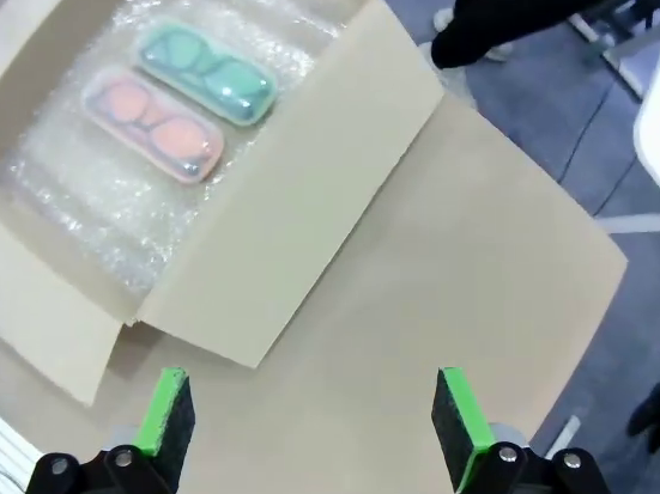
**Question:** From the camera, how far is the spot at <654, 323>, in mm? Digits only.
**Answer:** 1484

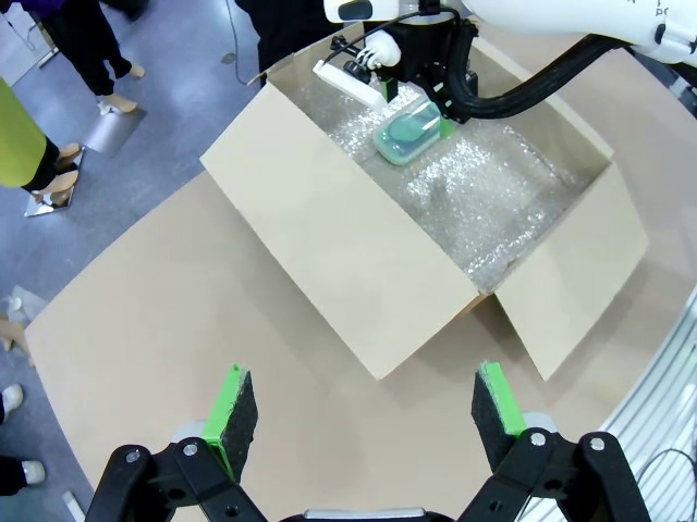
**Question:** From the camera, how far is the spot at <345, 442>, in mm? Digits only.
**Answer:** 403

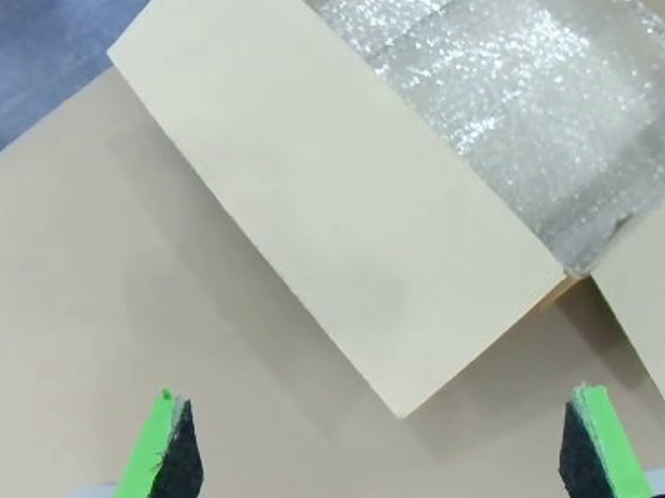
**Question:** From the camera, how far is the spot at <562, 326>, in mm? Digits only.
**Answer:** 434

